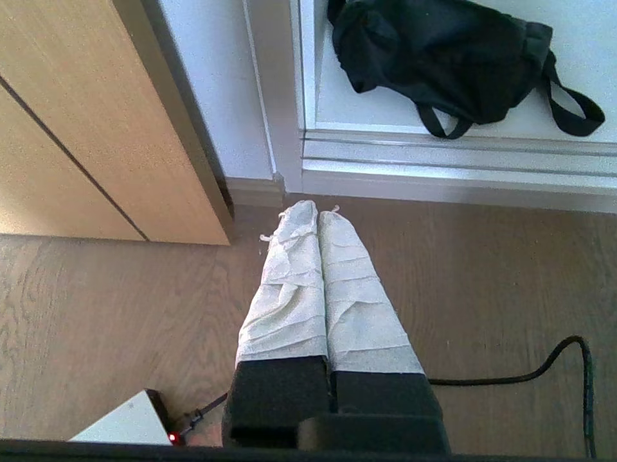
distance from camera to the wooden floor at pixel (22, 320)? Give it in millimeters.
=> 715
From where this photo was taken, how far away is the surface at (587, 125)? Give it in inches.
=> 29.5
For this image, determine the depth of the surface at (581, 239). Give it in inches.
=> 30.5
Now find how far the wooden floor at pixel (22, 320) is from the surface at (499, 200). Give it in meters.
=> 0.899
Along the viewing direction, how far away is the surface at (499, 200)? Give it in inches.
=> 31.1
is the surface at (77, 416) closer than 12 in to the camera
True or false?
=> false
